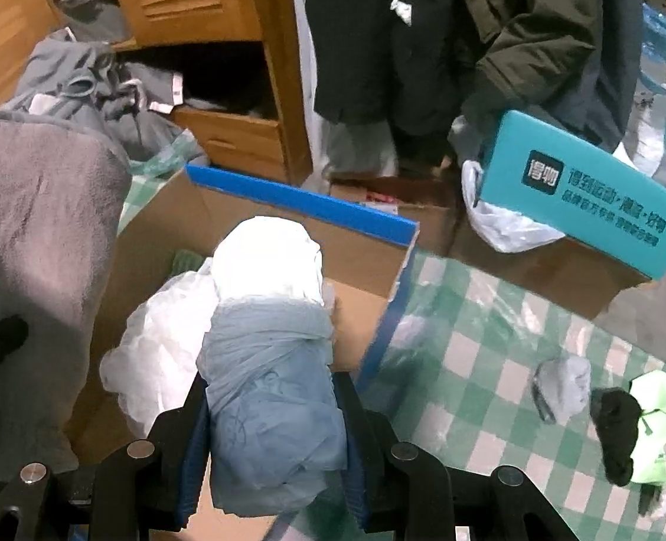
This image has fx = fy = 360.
What is the distance between the camera and the spot at pixel [283, 505]? Tell me briefly. The spot at pixel [283, 505] sits about 85 mm away.
Where along the depth axis is the spot at pixel [16, 79], counting from the camera? Tell me briefly. 651 mm from the camera.
Compute the depth of the spot at pixel [1, 114] in camera coordinates. Tell me briefly. Roughly 122 mm.
I want to know how far the spot at pixel [133, 16] is from the camera. Tell me briefly. I'd say 612 mm.
Next, the distance between the spot at pixel [30, 295] and the spot at pixel [283, 505]. Tell me briefly. 160 mm
Which one is less deep in the scene, the spot at pixel [30, 295] or the spot at pixel [179, 417]? Tell me briefly. The spot at pixel [179, 417] is the nearer one.
